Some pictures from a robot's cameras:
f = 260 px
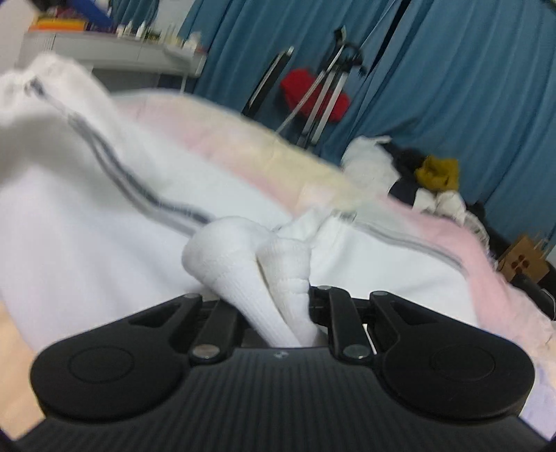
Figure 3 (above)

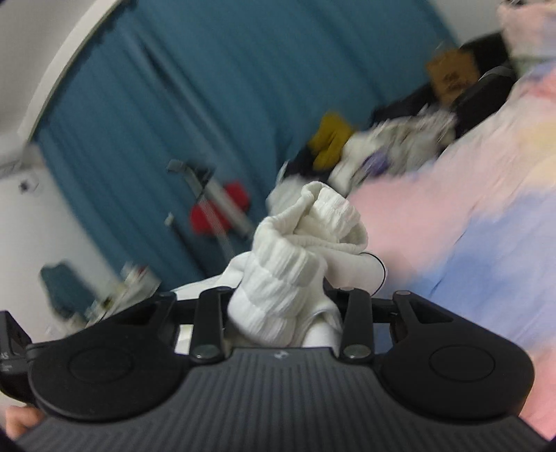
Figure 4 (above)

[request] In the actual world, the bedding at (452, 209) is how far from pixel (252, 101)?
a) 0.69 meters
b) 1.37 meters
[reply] b) 1.37 meters
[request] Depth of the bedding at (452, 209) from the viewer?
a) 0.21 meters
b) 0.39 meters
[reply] b) 0.39 meters
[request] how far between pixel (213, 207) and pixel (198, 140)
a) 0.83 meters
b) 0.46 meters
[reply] b) 0.46 meters
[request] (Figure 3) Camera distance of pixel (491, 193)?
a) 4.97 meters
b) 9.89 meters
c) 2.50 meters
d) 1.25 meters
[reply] d) 1.25 meters
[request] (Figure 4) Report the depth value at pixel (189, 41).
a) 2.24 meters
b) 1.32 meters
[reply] b) 1.32 meters
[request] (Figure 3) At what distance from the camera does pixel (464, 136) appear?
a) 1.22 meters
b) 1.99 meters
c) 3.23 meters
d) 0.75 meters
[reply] a) 1.22 meters
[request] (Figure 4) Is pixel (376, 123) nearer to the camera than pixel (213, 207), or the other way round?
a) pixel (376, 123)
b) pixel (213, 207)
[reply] a) pixel (376, 123)
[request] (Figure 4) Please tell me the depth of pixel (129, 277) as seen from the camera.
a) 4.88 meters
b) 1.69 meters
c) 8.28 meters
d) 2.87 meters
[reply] b) 1.69 meters
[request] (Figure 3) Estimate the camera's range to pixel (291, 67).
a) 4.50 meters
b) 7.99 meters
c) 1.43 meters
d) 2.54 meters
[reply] c) 1.43 meters
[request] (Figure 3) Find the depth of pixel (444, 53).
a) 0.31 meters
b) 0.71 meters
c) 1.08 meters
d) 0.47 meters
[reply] c) 1.08 meters
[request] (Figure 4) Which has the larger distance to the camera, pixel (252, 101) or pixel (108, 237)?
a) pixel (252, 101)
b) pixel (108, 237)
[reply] b) pixel (108, 237)
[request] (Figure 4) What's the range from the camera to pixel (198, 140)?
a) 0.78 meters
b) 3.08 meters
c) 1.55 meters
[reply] c) 1.55 meters
